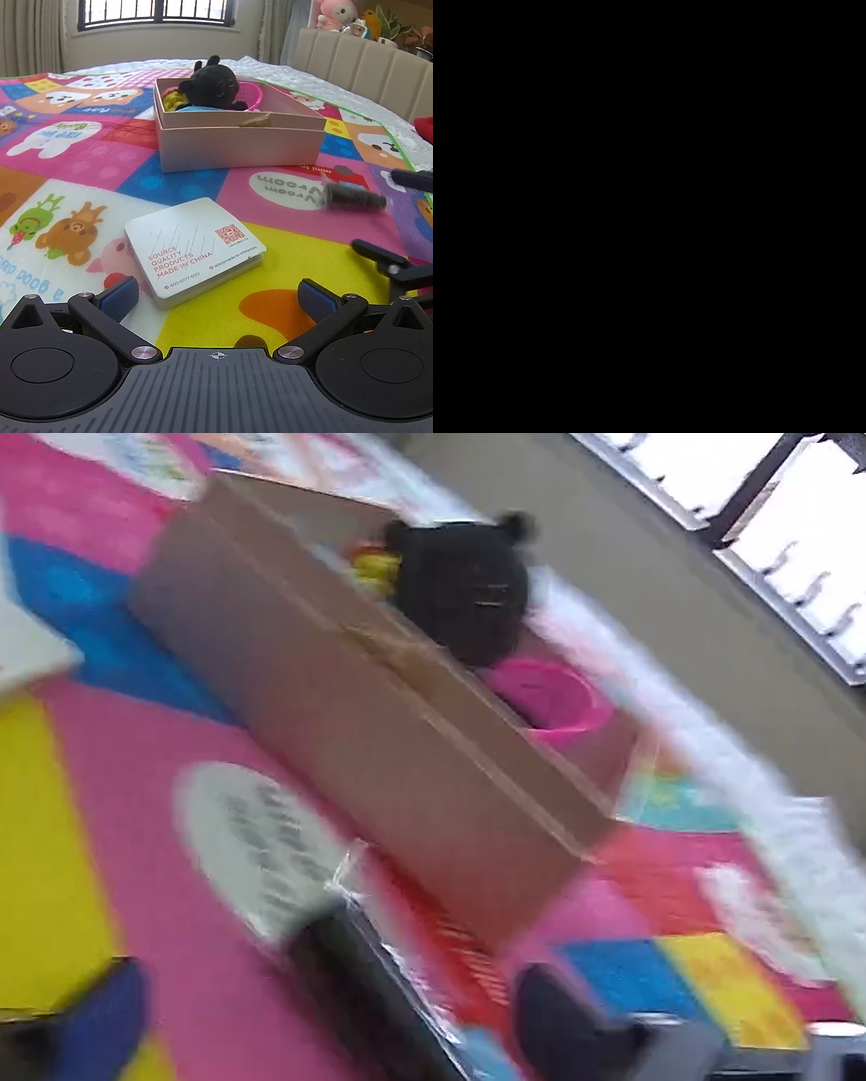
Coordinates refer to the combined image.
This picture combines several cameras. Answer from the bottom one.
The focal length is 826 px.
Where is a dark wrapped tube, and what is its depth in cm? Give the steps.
Position in the image: (394, 1024)
Endpoints: (364, 1062), (437, 1010)
Apparent size = √((437 - 364)² + (1062 - 1010)²) = 90 px
Actual size ≈ 2.2 cm
Depth = focal length · actual size / apparent size = 826 · 2.2 / 90 = 20.2 cm
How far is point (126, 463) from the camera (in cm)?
45.6
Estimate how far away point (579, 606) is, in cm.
126.8
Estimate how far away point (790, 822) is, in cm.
106.0
